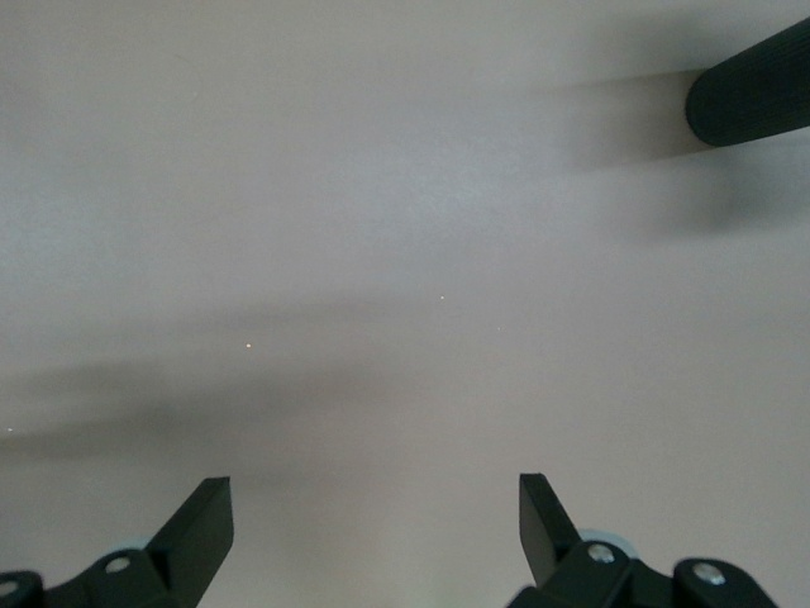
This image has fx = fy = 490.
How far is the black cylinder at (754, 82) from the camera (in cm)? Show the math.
Real size ≈ 9.3 cm
Edge pixels: (740, 54), (780, 132)
Size in the image = √((780 - 740)² + (132 - 54)²) = 88 px
Depth = focal length × real size / size in the image = 490 × 9.3 / 88 = 51.8 cm
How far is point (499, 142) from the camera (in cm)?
58.4
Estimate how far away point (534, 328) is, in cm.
61.8
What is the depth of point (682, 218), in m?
0.61
